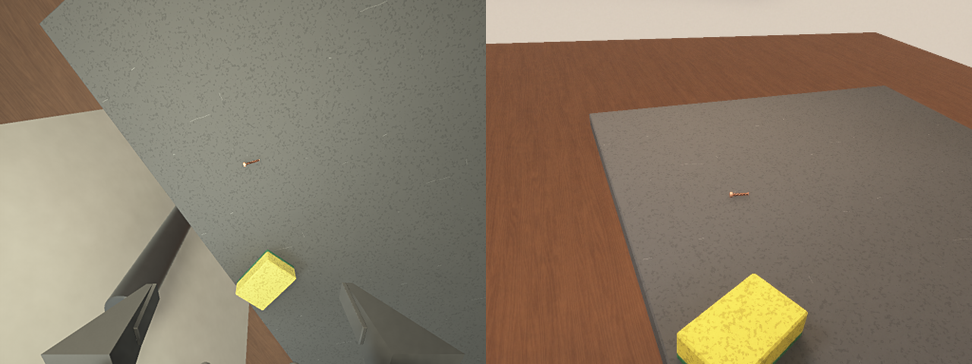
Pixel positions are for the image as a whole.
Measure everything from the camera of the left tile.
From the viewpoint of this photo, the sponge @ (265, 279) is 46 centimeters away.
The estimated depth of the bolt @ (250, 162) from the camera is 41 centimeters.
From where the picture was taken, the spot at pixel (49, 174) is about 66 centimeters away.
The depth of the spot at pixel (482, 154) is 38 centimeters.
